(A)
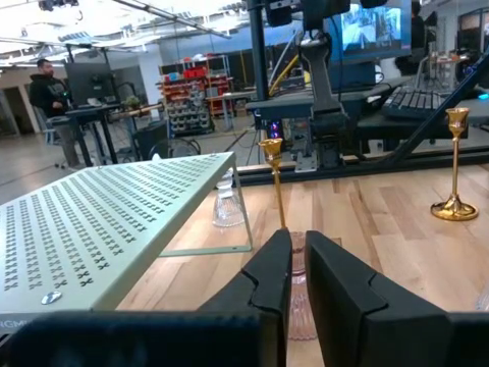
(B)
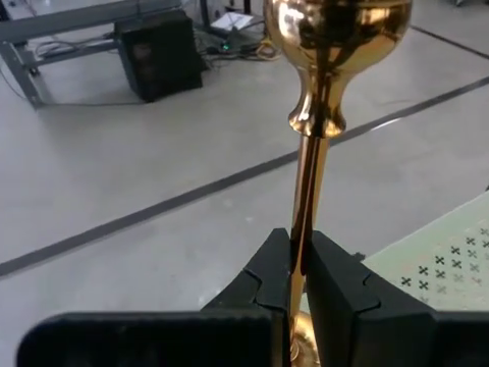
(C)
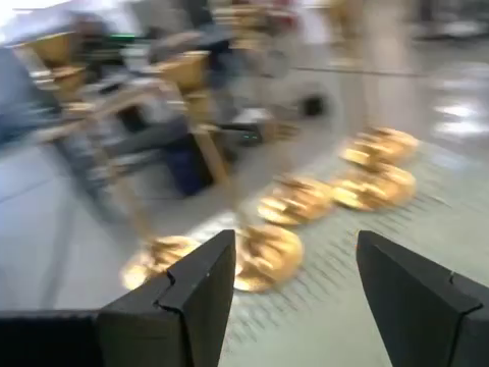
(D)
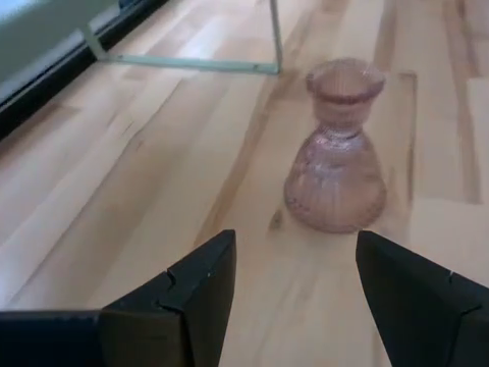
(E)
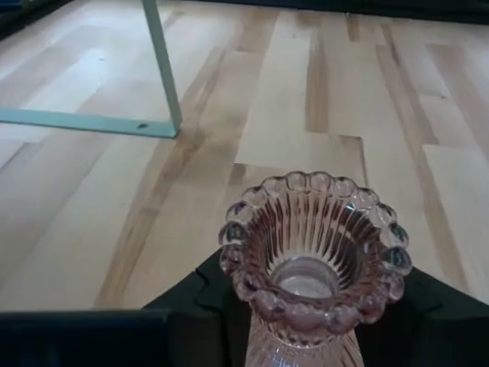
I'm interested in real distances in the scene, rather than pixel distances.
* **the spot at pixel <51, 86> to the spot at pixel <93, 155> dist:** 114 millimetres
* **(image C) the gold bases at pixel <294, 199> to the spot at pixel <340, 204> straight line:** 43 millimetres
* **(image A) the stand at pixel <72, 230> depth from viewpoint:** 252 millimetres
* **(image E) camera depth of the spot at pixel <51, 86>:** 296 millimetres
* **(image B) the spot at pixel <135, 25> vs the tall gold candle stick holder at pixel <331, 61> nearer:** the tall gold candle stick holder at pixel <331, 61>
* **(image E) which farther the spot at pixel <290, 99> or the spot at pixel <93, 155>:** the spot at pixel <290, 99>
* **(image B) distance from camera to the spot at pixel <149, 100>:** 2380 millimetres
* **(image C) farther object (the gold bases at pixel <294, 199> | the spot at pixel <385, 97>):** the spot at pixel <385, 97>
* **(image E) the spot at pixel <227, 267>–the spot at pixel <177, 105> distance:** 190 millimetres
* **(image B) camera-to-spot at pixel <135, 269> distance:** 1422 millimetres
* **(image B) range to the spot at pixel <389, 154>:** 1813 millimetres
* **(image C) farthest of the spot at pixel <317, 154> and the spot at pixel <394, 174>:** the spot at pixel <317, 154>
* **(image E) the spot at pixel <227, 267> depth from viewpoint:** 66 millimetres
